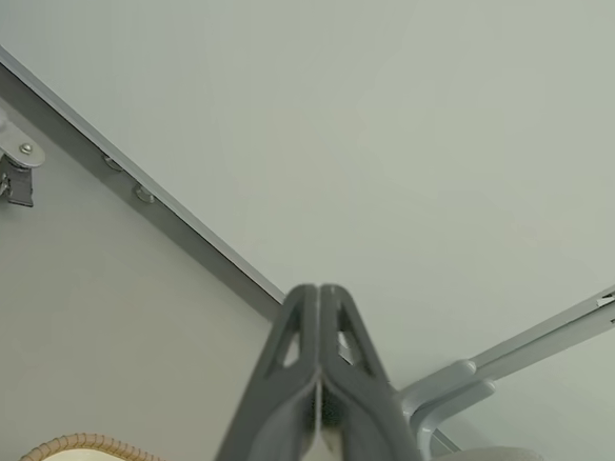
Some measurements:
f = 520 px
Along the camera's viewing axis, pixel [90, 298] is 663 millimeters out.
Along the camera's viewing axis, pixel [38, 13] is 664 millimeters out.
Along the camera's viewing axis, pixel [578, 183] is 720 millimeters out.
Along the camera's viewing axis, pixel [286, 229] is 798 millimeters out.
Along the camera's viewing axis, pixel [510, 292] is 824 millimeters out.
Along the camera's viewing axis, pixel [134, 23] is 661 millimeters out.
